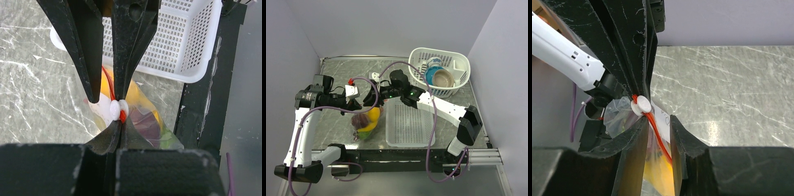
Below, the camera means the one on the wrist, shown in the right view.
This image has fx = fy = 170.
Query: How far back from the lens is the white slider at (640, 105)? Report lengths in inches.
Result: 5.3in
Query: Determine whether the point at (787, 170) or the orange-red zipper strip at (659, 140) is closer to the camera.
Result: the point at (787, 170)
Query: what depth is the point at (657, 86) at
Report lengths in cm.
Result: 52.1cm
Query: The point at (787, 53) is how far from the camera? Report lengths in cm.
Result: 51.9cm
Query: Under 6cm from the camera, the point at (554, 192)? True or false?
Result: true
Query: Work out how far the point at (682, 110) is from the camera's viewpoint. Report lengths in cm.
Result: 46.9cm
